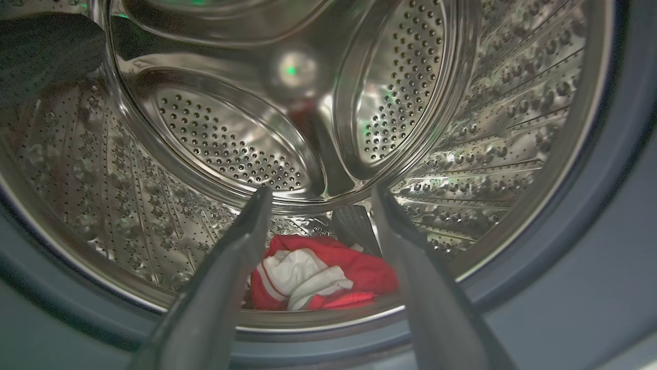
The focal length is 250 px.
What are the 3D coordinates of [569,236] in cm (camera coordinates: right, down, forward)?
(15.1, 3.6, 15.1)

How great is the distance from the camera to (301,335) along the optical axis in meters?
0.207

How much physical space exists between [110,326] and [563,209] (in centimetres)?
28.8

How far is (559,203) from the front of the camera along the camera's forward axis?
6.35 inches

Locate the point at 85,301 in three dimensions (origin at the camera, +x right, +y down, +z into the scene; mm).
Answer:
(-135, 69, 134)

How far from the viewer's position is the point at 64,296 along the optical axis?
12.4cm

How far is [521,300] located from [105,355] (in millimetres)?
250

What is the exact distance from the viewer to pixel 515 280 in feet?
0.557

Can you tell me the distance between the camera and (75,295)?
5.13 inches

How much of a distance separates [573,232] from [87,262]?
0.292 meters

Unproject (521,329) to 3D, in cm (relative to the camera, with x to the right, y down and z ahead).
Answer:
(12.1, 9.4, 15.1)

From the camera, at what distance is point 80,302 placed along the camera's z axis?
5.17 inches

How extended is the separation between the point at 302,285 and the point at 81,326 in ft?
0.636

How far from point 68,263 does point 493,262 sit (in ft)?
0.897

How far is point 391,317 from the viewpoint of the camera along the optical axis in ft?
0.689

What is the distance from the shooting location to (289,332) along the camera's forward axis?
0.683 ft

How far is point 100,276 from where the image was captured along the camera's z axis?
5.70 inches
